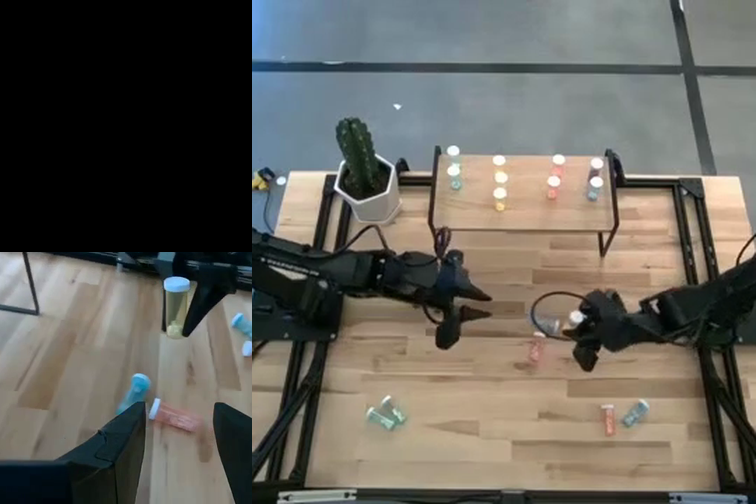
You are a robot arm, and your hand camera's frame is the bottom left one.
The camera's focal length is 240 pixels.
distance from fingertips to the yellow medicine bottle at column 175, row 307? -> Roughly 179 mm
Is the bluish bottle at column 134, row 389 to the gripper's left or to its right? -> Left
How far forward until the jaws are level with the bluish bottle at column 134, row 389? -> Roughly 193 mm
